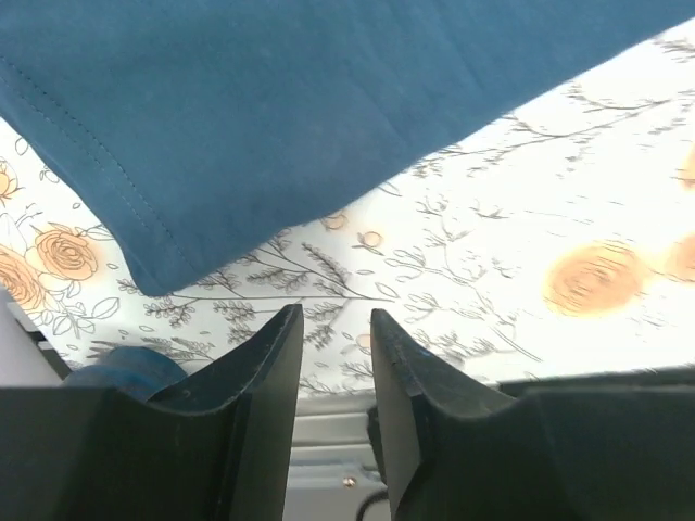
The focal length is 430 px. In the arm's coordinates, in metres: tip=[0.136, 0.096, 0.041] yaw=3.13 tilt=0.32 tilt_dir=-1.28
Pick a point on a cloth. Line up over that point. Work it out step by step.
Cloth: at (244, 118)
Going straight down, the gripper lands at: (343, 267)
Gap right in the picture ≈ -0.032 m
Gap up in the picture ≈ 0.061 m
Picture right, in the arm's axes = (cos(yaw), sin(yaw)) = (cos(3.13), sin(3.13)) = (-1.000, 0.012)
Picture up, in the arm's axes = (-sin(yaw), cos(yaw)) = (-0.012, -1.000)
Move = gap right · picture right + gap up · picture up = -0.032 · (-1.000, 0.012) + 0.061 · (-0.012, -1.000) = (0.031, -0.061) m
Target = tip + move = (0.136, 0.096) + (0.031, -0.061) = (0.167, 0.035) m
Distance to move = √(0.031² + (-0.061)²) = 0.068 m
Lined up before moving (within 0.02 m)? 0.068 ≥ 0.02, so no
